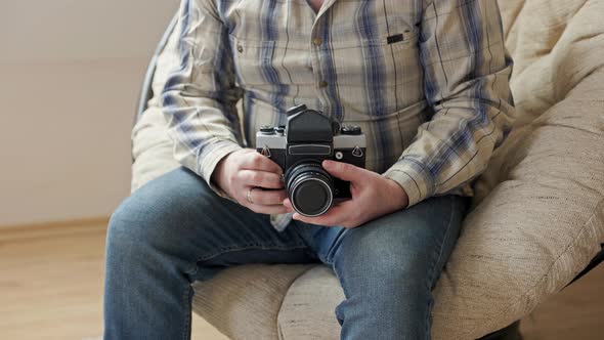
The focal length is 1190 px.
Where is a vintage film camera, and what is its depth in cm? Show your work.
Pixel: (310, 156)
Opposite edges: (290, 109), (333, 204)
Apparent size = sqrt((333 - 290)^2 + (204 - 109)^2) = 104 px
Actual size: about 14.3 cm
Depth = focal length * actual size / apparent size = 1190 * 14.3 / 104 = 163.6 cm
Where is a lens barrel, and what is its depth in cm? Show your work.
Pixel: (309, 189)
Opposite edges: (299, 164), (319, 215)
Apparent size = sqrt((319 - 299)^2 + (215 - 164)^2) = 55 px
Actual size: about 7.4 cm
Depth = focal length * actual size / apparent size = 1190 * 7.4 / 55 = 160.1 cm
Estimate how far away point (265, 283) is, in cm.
178.9
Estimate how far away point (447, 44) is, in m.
1.77
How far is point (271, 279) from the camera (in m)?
1.80
